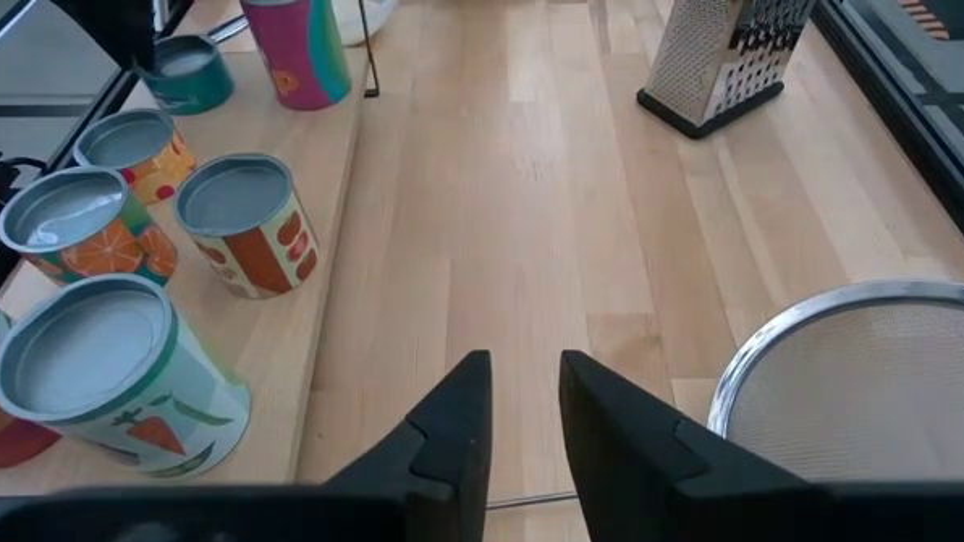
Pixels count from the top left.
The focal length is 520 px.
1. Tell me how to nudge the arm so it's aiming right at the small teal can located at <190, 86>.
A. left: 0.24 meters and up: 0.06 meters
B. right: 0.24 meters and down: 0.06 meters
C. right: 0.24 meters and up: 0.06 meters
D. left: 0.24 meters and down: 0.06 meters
A
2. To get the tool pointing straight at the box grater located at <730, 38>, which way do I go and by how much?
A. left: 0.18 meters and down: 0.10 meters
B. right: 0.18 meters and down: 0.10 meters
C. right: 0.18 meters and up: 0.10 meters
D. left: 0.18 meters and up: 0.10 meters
C
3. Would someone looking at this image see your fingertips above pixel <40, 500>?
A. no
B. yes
B
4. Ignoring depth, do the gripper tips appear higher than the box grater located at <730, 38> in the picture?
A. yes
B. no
B
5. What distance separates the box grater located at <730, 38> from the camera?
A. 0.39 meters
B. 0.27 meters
A
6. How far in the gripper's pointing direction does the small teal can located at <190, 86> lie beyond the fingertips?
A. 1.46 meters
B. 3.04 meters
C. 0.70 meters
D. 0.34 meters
D
